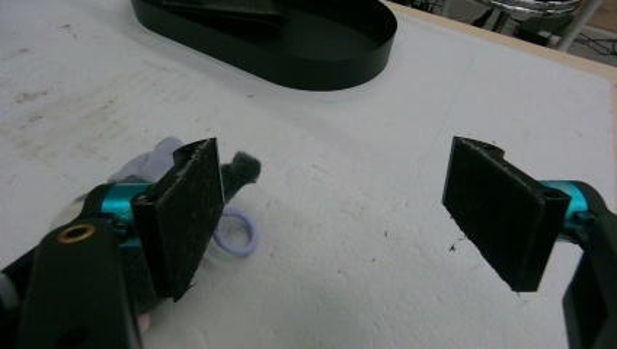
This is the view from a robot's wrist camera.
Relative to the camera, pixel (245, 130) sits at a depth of twenty-three centimetres.
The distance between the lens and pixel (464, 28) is thirty-eight centimetres.
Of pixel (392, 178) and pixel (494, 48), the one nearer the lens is pixel (392, 178).
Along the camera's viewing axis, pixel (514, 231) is eight centimetres out.
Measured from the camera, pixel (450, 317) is sixteen centimetres away.
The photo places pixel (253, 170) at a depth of fourteen centimetres.
